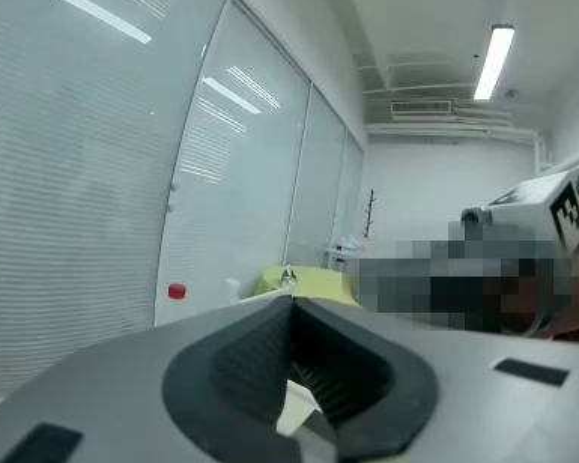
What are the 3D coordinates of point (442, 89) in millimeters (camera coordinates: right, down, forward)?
(2371, -2061, 2611)

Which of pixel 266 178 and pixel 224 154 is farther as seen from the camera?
pixel 266 178

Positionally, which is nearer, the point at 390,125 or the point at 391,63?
the point at 391,63

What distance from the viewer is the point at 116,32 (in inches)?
21.76

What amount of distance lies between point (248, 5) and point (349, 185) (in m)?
2.540

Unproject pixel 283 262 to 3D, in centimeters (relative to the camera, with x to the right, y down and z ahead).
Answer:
(-5.1, 26.5, 195.9)

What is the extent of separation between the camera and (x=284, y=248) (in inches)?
76.59

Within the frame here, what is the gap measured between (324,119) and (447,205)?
245.5 centimetres

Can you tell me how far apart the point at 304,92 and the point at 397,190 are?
241.7cm

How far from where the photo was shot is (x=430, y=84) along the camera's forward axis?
2.579 meters

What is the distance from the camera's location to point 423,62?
2.234 metres

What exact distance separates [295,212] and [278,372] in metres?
1.901

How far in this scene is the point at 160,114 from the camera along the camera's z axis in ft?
2.756

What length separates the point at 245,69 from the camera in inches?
45.83

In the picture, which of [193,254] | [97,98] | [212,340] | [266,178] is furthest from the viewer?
[266,178]

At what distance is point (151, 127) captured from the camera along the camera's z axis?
82.5 centimetres

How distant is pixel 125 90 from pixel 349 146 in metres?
2.744

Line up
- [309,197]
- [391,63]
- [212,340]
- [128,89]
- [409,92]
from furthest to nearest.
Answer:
[409,92] > [391,63] > [309,197] > [128,89] > [212,340]

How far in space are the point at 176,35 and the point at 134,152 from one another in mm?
610

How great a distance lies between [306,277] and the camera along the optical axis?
1.697m

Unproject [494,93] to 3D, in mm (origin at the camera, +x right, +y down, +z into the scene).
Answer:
(2993, -1830, 2202)

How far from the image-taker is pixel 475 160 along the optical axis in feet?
9.531

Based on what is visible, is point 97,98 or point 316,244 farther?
point 316,244
